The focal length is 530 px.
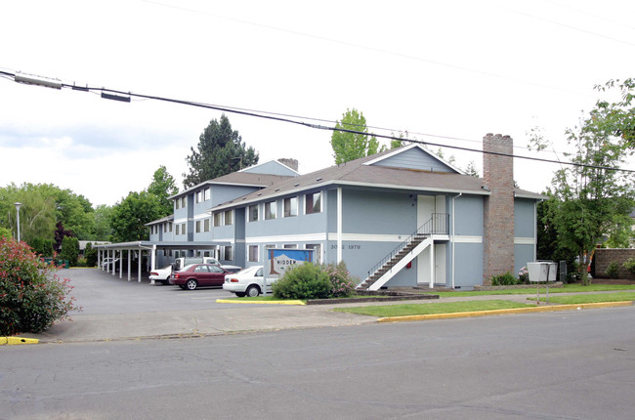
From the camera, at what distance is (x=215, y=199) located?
43625 millimetres

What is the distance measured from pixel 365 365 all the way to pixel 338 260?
669 inches

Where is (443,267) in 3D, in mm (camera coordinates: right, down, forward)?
(6942, 3160, 29172)

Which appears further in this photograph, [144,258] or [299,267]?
[144,258]

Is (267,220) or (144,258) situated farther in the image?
(144,258)

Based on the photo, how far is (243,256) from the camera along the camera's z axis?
40188 millimetres

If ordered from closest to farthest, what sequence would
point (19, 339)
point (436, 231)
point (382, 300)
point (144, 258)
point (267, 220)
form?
point (19, 339) < point (382, 300) < point (436, 231) < point (267, 220) < point (144, 258)

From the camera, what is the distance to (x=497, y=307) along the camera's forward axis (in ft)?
60.9

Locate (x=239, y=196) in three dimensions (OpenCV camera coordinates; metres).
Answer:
(-6.51, -1.10, 44.19)

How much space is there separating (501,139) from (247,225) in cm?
1790

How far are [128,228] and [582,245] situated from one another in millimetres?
52716

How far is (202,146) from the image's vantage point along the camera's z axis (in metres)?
76.2

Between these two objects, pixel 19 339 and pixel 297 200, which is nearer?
pixel 19 339

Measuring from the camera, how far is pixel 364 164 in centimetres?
3005

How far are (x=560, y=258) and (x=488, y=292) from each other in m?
11.0

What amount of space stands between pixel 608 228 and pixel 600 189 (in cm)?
235

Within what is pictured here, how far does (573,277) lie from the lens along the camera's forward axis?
109ft

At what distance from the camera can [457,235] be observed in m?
29.0

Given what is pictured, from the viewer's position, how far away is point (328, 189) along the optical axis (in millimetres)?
26828

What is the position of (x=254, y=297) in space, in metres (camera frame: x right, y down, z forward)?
(-2.71, 3.76, 22.69)

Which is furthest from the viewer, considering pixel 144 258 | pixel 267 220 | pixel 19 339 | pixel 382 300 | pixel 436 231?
pixel 144 258

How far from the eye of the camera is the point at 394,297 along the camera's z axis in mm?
21250

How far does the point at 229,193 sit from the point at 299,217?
16.0 meters
